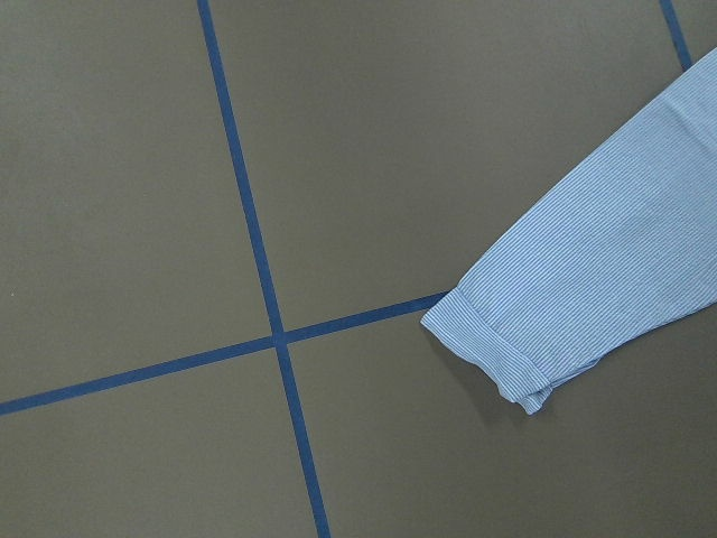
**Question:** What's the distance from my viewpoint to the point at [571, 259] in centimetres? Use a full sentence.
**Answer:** Measured from the camera, the point at [571, 259] is 43.0 cm away.

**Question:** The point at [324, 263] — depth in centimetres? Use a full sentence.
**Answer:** The estimated depth of the point at [324, 263] from the camera is 44.1 cm.

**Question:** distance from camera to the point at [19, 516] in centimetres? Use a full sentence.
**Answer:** The point at [19, 516] has a depth from the camera of 42.9 cm.

